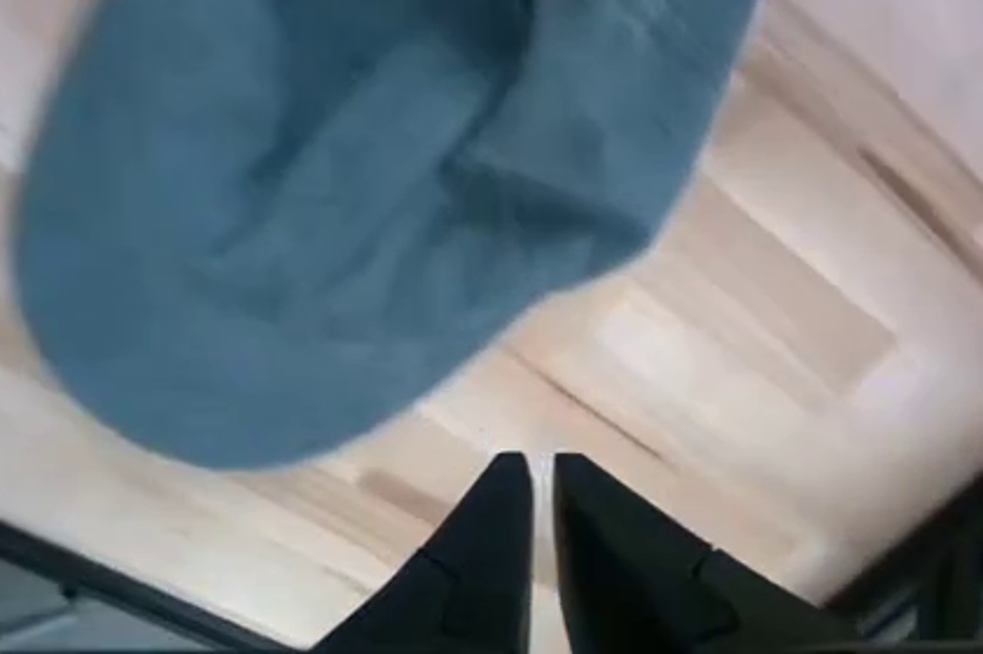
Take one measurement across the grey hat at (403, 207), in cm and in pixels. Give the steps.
Real size ≈ 21.7 cm
Opposite edges: (19, 207), (668, 207)
Apparent size = 668 - 19 = 649 px
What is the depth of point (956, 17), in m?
0.253
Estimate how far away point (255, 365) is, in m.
0.255
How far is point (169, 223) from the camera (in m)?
0.238
